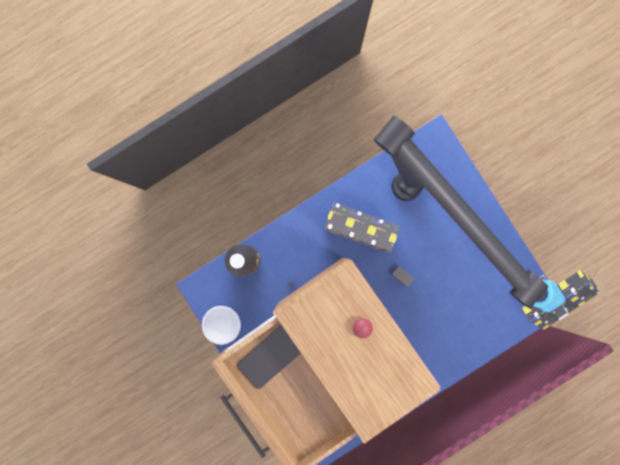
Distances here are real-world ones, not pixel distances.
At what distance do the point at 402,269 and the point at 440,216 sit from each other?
17.2cm

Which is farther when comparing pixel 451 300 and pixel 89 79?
pixel 89 79

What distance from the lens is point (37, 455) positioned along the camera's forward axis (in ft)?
10.693

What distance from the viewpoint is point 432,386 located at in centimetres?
215.2

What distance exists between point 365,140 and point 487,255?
48.64 inches

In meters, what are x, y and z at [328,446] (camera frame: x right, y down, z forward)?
(0.041, 0.468, 2.231)

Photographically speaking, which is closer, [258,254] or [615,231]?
[258,254]

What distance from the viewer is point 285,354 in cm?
228.0

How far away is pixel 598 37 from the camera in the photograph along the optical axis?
328.3cm

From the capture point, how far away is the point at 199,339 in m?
3.266

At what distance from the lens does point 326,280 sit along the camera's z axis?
2156 mm

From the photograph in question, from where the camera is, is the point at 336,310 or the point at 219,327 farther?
the point at 219,327

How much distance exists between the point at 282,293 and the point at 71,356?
1.007 meters

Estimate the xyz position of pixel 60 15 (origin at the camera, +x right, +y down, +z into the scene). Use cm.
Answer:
(-80.5, -70.2, 328.6)

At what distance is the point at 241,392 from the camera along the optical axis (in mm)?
2187

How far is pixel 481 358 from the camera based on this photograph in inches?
101.44

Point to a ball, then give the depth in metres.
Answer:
(362,328), 2.111 metres

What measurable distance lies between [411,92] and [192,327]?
3.392 ft

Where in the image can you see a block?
(402, 276)
